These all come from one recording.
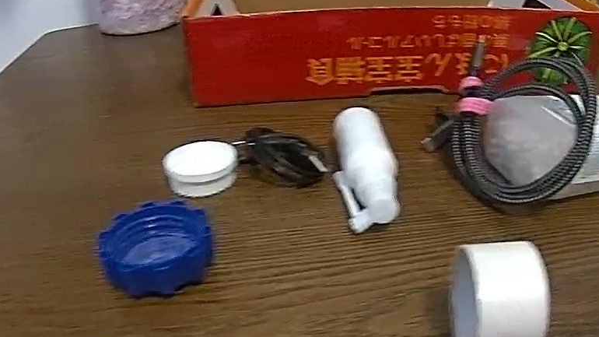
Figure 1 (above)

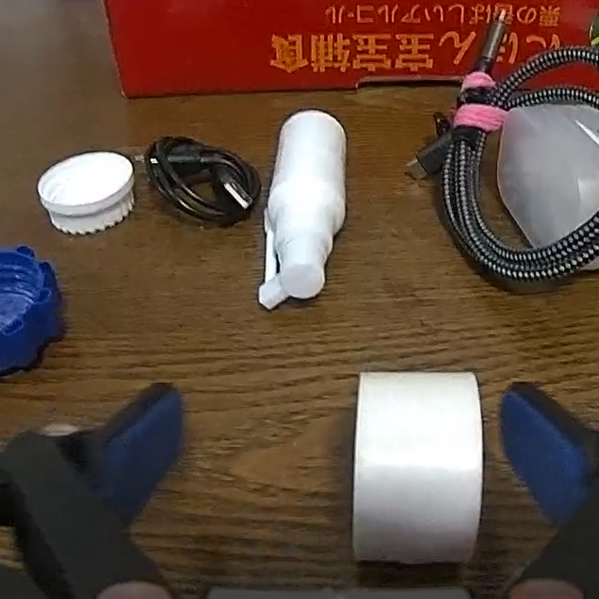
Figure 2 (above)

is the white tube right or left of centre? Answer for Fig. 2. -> Right
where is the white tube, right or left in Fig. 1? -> Right
